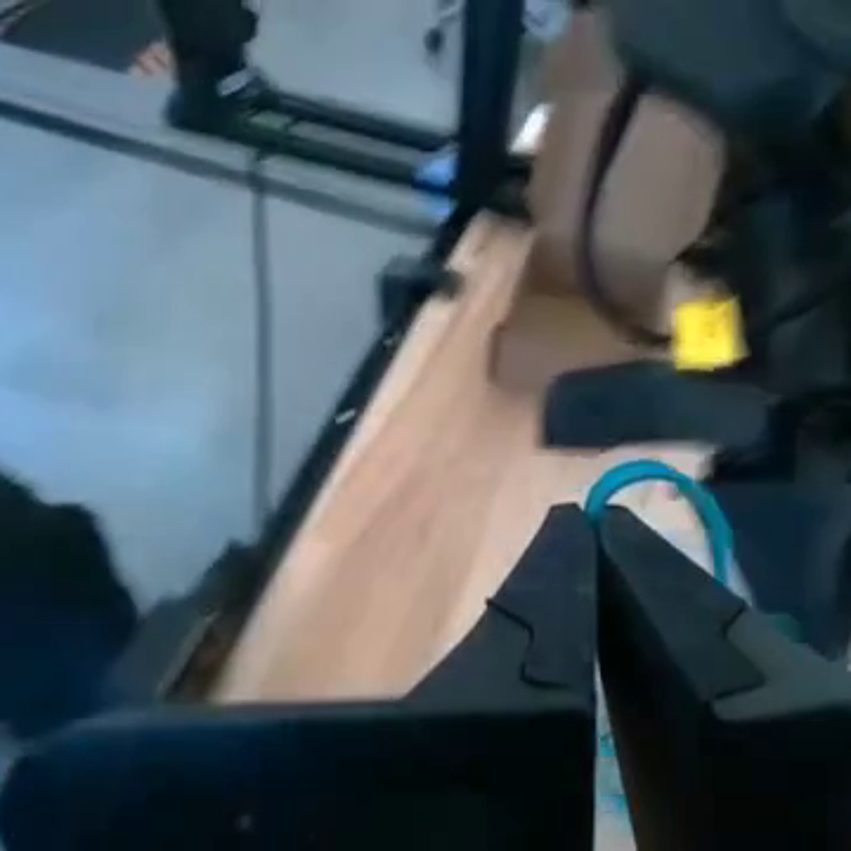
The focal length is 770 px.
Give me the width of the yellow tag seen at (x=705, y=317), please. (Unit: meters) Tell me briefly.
The width across the yellow tag seen at (x=705, y=317) works out to 0.016 meters.

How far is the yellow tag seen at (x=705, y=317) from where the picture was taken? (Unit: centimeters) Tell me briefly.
The distance between the lens and the yellow tag seen at (x=705, y=317) is 18.7 centimeters.

